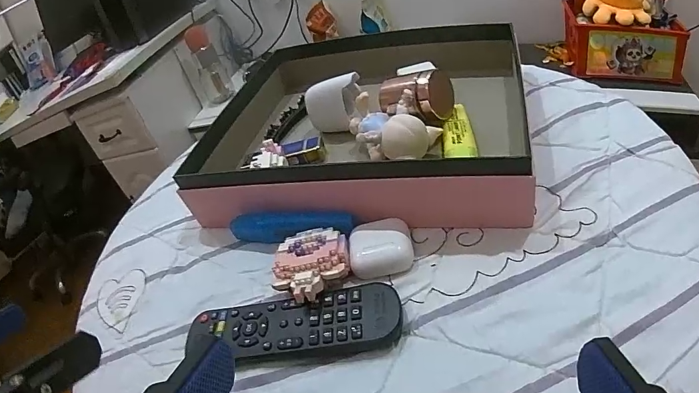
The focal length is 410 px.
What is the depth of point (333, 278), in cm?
25.5
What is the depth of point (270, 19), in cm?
122.0
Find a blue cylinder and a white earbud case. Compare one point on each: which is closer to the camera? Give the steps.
Blue cylinder: pixel (291, 225), depth: about 29.7 cm
White earbud case: pixel (381, 251), depth: about 26.7 cm
Comparison: 26.7 < 29.7
Answer: white earbud case
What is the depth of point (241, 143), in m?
0.398
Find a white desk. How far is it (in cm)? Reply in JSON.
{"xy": [98, 101], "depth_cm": 89.3}
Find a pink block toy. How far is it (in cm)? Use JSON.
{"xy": [311, 259], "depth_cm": 25.7}
